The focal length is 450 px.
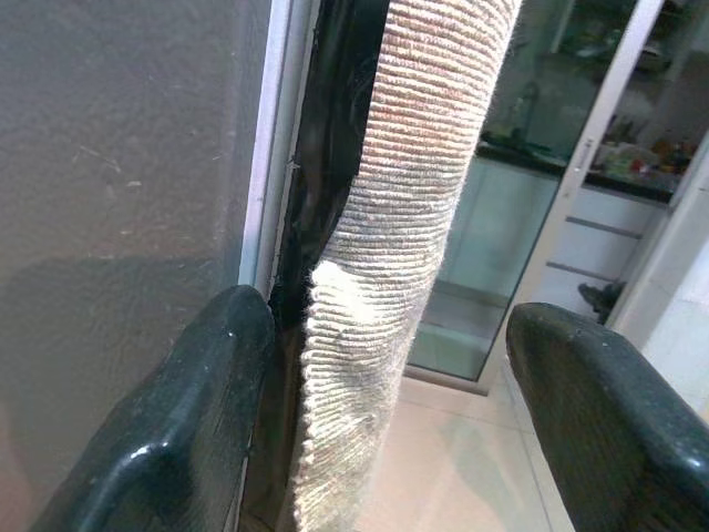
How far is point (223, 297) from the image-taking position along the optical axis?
0.092 metres

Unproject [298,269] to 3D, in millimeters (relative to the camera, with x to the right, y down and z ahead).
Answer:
(-12, 0, 94)

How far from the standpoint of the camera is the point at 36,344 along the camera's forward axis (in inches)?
4.50

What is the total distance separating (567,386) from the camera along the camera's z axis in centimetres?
7.6

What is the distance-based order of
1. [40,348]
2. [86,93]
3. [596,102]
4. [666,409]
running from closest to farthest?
[666,409], [86,93], [40,348], [596,102]

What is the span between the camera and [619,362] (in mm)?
69

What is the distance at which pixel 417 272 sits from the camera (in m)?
0.105

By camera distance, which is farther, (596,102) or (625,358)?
(596,102)

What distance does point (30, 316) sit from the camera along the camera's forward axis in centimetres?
11.1

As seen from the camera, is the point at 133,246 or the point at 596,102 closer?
the point at 133,246

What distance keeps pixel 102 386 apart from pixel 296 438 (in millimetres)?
55

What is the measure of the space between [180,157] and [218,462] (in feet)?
0.189

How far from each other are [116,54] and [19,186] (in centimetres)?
3.8

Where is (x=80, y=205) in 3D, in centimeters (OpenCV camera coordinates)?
(-5.9, -1.4, 9.6)

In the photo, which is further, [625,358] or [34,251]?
[34,251]

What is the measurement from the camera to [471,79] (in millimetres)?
86

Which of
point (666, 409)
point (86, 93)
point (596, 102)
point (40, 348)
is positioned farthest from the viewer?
point (596, 102)

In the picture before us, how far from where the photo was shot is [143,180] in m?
0.092

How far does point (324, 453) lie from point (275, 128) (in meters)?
0.074

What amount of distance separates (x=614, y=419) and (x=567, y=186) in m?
1.247

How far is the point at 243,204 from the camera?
0.096 meters

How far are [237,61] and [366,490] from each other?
0.394ft

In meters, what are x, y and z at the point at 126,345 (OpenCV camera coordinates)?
(-0.057, 0.018, 0.112)
